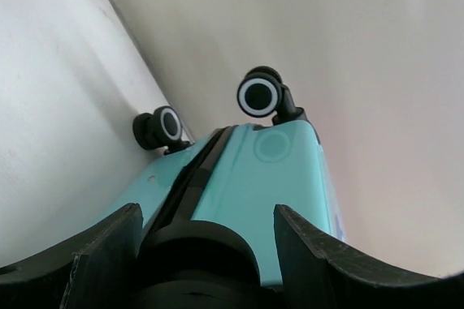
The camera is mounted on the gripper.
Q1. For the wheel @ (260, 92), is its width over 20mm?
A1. yes

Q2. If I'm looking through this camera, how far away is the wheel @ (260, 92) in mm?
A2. approximately 372mm

